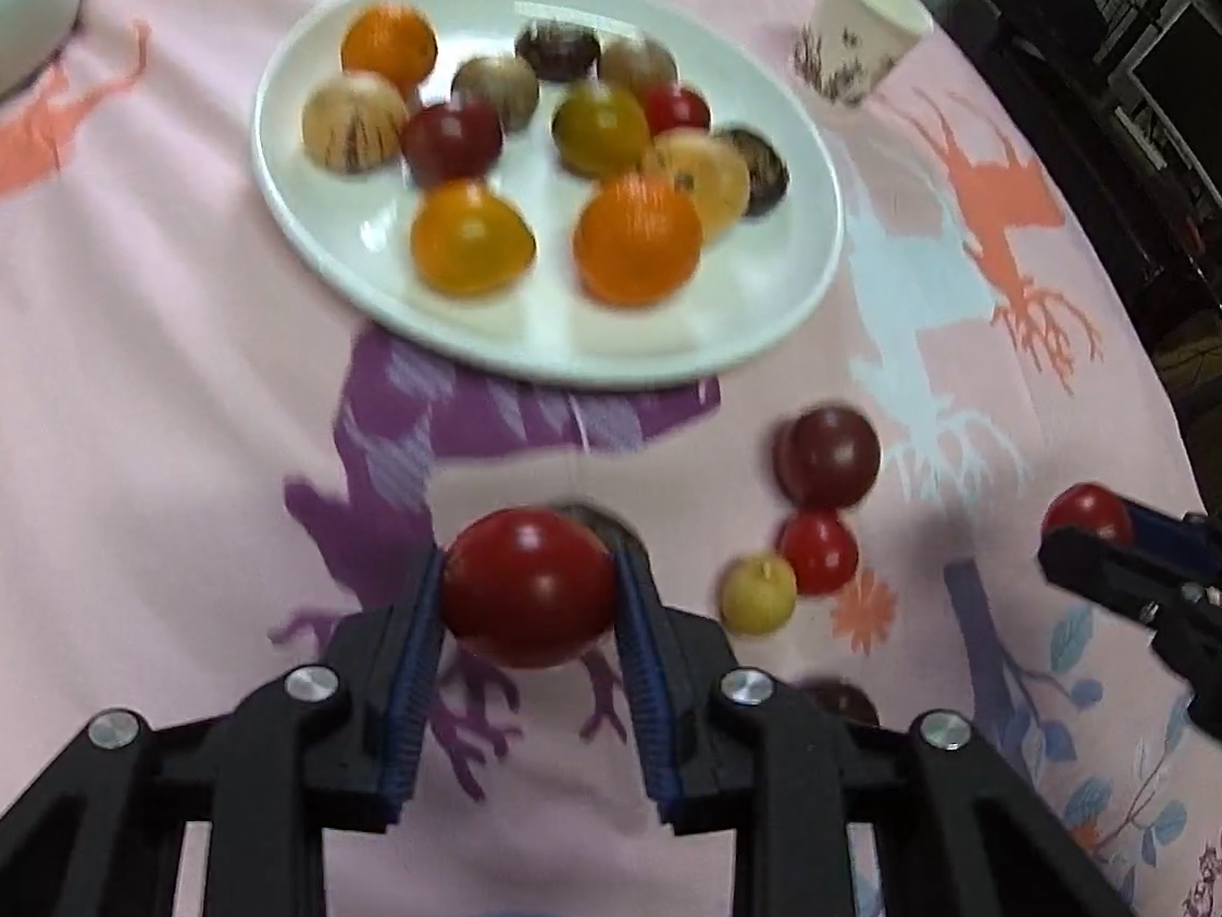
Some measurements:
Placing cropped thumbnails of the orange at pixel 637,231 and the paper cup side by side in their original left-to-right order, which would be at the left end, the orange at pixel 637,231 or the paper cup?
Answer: the orange
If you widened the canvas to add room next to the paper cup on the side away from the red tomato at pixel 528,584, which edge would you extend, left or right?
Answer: right
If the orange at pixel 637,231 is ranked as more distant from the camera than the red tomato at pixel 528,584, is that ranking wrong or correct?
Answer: correct
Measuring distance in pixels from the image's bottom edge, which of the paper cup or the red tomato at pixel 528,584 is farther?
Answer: the paper cup
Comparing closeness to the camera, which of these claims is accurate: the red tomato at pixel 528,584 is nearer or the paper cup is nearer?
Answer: the red tomato is nearer
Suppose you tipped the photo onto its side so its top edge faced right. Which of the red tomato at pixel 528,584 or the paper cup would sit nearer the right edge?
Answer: the paper cup
